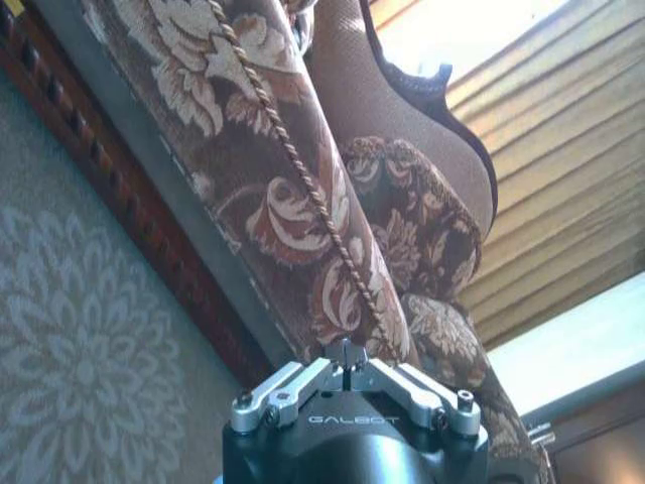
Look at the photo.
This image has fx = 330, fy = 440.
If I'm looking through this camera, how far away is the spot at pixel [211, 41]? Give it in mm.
425mm
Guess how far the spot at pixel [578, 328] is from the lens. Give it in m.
2.303m
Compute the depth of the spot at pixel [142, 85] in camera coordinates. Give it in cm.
43.0cm
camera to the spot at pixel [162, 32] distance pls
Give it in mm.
407mm
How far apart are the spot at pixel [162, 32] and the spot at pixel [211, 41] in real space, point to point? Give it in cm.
5.7cm
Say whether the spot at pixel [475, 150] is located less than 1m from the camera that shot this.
Nope
